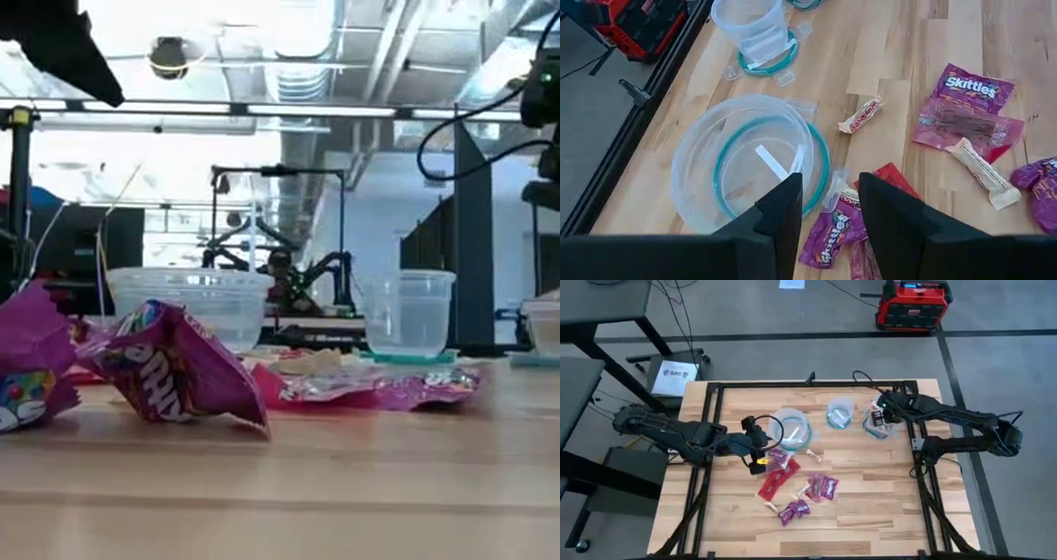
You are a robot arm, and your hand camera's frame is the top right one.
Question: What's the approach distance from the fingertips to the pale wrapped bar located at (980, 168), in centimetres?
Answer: 16.0 centimetres from the fingertips.

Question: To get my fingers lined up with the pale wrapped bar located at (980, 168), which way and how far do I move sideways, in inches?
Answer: It comes to 7.2 inches right.

